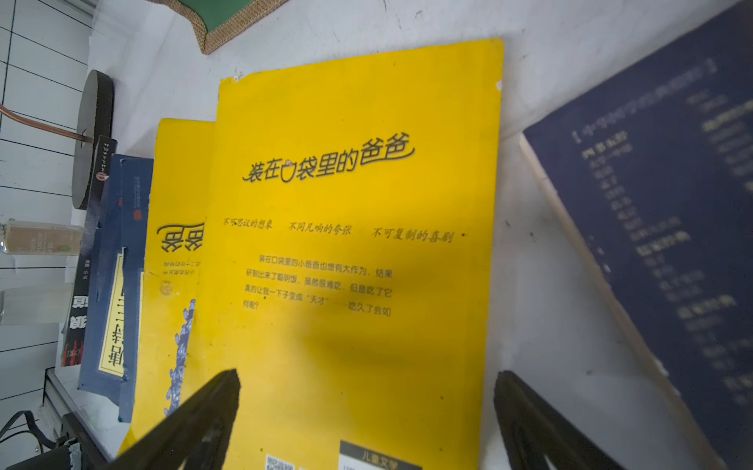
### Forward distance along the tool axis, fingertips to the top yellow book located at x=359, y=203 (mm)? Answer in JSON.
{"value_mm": 41}

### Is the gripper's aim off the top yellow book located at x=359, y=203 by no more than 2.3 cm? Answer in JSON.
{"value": false}

